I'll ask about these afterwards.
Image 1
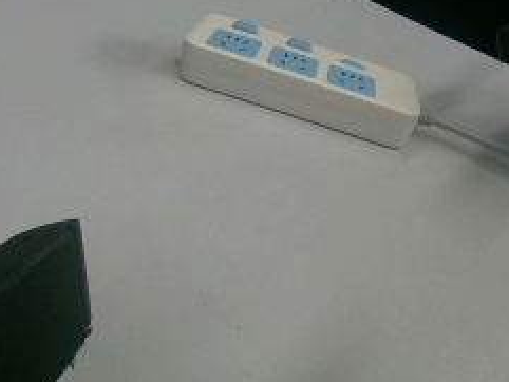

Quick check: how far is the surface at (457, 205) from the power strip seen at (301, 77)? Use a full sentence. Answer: The segment joining the surface at (457, 205) and the power strip seen at (301, 77) has a length of 129 millimeters.
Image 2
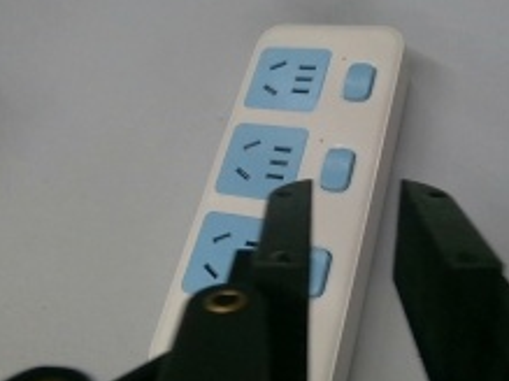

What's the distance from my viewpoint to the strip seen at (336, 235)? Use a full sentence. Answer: The distance from the camera to the strip seen at (336, 235) comes out to 185 millimeters.
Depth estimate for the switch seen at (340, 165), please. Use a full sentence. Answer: The switch seen at (340, 165) is at a depth of 195 millimeters.
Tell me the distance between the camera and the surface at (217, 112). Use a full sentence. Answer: From where the picture was taken, the surface at (217, 112) is about 267 millimeters away.
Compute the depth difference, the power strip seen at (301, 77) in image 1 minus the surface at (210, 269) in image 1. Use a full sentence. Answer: The range offset of the power strip seen at (301, 77) in image 1 beyond the surface at (210, 269) in image 1 is 99 millimeters.
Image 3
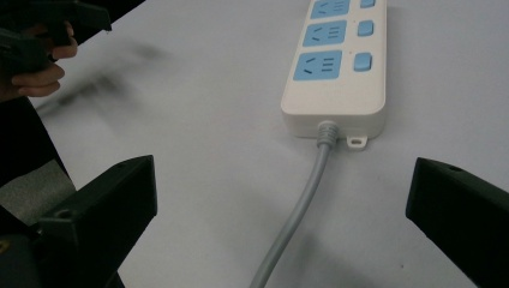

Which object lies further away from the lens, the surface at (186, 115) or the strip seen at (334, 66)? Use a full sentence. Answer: Of the surface at (186, 115) and the strip seen at (334, 66), the one farther from the camera is the surface at (186, 115).
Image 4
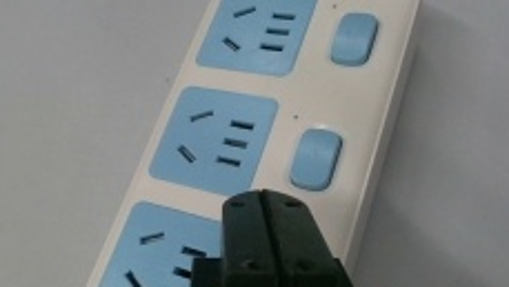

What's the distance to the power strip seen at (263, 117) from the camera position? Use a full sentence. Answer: The distance between the lens and the power strip seen at (263, 117) is 150 millimeters.
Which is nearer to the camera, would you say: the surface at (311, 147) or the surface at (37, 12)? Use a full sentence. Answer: Of the surface at (311, 147) and the surface at (37, 12), nearest the camera position is the surface at (311, 147).
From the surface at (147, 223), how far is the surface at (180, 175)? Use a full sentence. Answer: Taking depth into account, the surface at (147, 223) and the surface at (180, 175) are 18 millimeters apart.
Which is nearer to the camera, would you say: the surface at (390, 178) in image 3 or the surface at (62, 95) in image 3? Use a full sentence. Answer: Checking the surface at (390, 178) in image 3 against the surface at (62, 95) in image 3, the one with less depth is the surface at (390, 178) in image 3.
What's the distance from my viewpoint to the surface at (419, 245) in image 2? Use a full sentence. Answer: The estimated depth of the surface at (419, 245) in image 2 from the camera is 89 millimeters.
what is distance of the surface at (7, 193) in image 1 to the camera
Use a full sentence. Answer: The surface at (7, 193) in image 1 sits 208 millimeters from the camera.
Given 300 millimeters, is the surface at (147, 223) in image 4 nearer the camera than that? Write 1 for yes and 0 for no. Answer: 1
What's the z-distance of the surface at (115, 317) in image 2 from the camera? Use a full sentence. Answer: The camera is separated from the surface at (115, 317) in image 2 by 236 millimeters.
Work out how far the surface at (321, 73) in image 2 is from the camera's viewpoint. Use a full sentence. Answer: From the look of it, the surface at (321, 73) in image 2 is 219 millimeters from the camera.
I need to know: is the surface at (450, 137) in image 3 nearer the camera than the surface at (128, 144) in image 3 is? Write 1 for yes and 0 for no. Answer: 1
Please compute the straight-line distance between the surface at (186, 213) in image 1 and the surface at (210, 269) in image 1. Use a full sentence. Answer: Taking depth into account, the surface at (186, 213) in image 1 and the surface at (210, 269) in image 1 are 35 millimeters apart.
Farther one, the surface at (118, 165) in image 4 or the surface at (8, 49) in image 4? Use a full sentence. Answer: When the surface at (118, 165) in image 4 and the surface at (8, 49) in image 4 are compared by camera distance, the farther is the surface at (8, 49) in image 4.
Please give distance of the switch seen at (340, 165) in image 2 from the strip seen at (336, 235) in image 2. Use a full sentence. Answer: distance from the switch seen at (340, 165) in image 2 to the strip seen at (336, 235) in image 2 is roughly 28 millimeters
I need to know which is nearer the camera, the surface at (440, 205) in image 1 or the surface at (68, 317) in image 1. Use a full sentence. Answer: In the depth comparison of the surface at (440, 205) in image 1 and the surface at (68, 317) in image 1, the closer one is the surface at (68, 317) in image 1.
